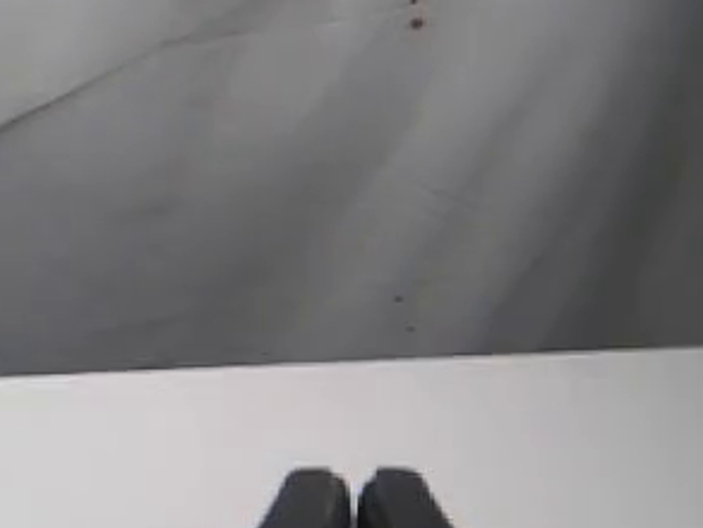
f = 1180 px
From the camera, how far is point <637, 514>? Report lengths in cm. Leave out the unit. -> 60.1
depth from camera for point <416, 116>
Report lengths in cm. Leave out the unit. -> 95.9
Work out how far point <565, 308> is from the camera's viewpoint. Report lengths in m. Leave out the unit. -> 1.043
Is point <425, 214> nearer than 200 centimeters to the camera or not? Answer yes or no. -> yes
